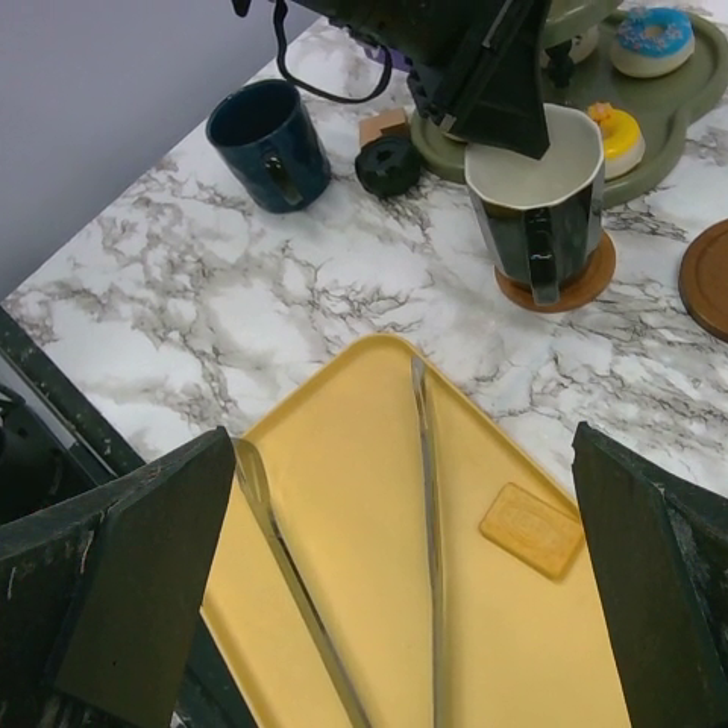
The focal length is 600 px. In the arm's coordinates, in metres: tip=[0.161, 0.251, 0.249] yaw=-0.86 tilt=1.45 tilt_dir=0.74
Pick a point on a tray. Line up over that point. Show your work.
Tray: pixel (531, 658)
Spot straight below the gripper: (525, 616)
Offset right in the image ≈ 0.001 m
Offset up in the image ≈ -0.022 m
Image right, in the arm's axes = (cos(yaw), sin(yaw)) = (cos(-0.86), sin(-0.86)) = (0.652, -0.758)
Image up, in the arm's axes = (-sin(yaw), cos(yaw)) = (0.758, 0.652)
Move = offset right × image right + offset up × image up = 0.001 × (0.652, -0.758) + (-0.022) × (0.758, 0.652) = (-0.016, -0.015) m
Target = tip + move = (0.161, 0.251) + (-0.016, -0.015) = (0.145, 0.236) m
Length of the move = √((-0.016)² + (-0.015)²) = 0.022 m
Already lined up (within 0.02 m)? 0.022 ≥ 0.02, so no
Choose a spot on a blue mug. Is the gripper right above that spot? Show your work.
Blue mug: pixel (285, 137)
Spot straight below the gripper: (525, 616)
Offset right in the image ≈ -0.152 m
Offset up in the image ≈ 0.375 m
Image right, in the arm's axes = (cos(yaw), sin(yaw)) = (cos(-0.86), sin(-0.86)) = (0.652, -0.758)
Image up, in the arm's axes = (-sin(yaw), cos(yaw)) = (0.758, 0.652)
Move = offset right × image right + offset up × image up = -0.152 × (0.652, -0.758) + 0.375 × (0.758, 0.652) = (0.185, 0.360) m
Target = tip + move = (0.161, 0.251) + (0.185, 0.360) = (0.346, 0.611) m
Length of the move = √(0.185² + 0.360²) = 0.405 m
Lined up (within 0.02 m)? 0.405 ≥ 0.02, so no
